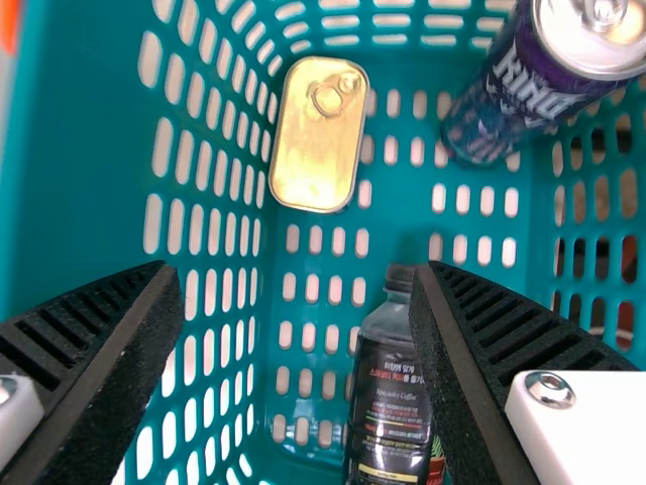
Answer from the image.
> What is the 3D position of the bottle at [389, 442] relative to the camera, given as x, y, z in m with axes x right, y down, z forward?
(0.038, 0.120, 0.228)
